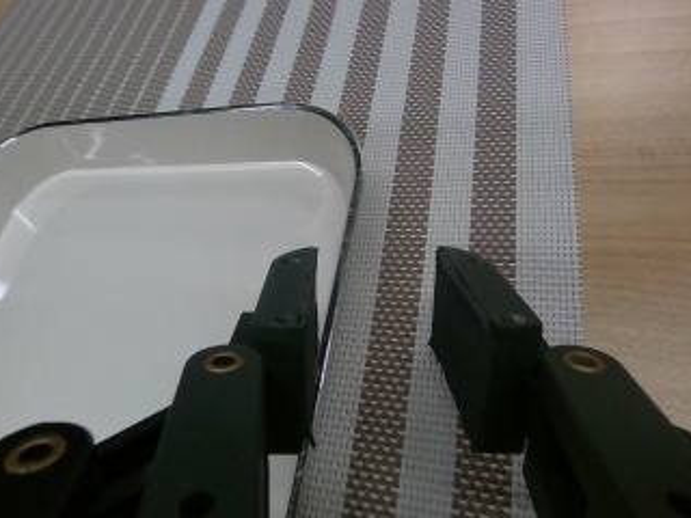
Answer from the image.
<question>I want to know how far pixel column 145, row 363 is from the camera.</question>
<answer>About 12.9 cm</answer>
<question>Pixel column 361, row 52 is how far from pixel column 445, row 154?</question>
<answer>About 5.8 cm</answer>
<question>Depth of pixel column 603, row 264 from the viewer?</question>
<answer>About 10.9 cm</answer>
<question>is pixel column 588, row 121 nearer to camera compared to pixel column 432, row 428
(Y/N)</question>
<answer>N</answer>
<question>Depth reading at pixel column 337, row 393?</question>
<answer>About 11.0 cm</answer>
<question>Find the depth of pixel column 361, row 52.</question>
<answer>About 16.6 cm</answer>
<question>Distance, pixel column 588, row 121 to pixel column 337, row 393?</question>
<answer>About 9.8 cm</answer>
